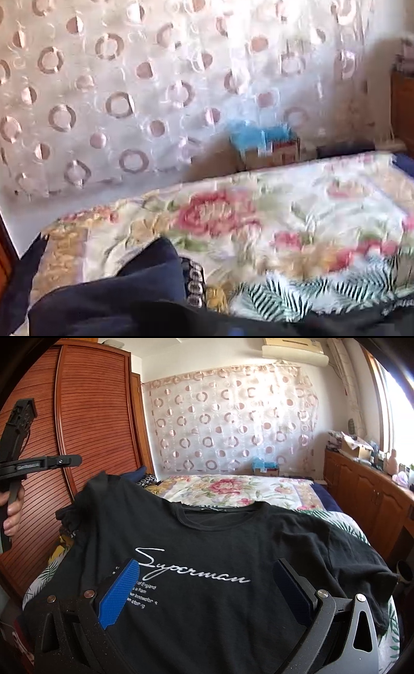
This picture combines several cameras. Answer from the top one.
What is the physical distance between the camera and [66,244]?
111.8cm

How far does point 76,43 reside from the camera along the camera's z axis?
1772 millimetres

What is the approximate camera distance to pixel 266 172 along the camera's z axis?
1421 millimetres

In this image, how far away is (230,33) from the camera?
1857mm

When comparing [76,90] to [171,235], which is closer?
[171,235]

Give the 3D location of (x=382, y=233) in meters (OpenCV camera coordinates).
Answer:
(0.451, 0.164, 0.887)

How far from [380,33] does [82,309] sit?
7.043 feet

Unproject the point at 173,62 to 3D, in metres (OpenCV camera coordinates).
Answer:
(-0.188, -0.539, 1.875)

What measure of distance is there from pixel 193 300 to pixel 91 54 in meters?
1.756

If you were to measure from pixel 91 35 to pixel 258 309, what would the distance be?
63.86 inches

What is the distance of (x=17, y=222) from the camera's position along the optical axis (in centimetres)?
202.5

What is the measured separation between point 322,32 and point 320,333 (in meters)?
1.889

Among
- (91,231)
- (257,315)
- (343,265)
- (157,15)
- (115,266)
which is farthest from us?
(157,15)

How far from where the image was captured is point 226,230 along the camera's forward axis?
105.2 centimetres

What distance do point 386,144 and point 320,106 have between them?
0.476 metres

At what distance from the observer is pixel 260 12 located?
72.12 inches

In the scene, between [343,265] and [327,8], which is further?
[327,8]

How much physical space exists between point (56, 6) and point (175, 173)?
3.696 feet

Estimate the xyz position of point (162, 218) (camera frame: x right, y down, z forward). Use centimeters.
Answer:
(-14.5, 15.6, 119.2)

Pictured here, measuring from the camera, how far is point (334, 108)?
6.653 feet

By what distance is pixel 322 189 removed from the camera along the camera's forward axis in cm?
120.6

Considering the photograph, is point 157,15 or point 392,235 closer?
point 392,235

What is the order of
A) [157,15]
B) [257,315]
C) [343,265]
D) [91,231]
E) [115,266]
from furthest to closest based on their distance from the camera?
[157,15] > [91,231] > [115,266] > [343,265] > [257,315]
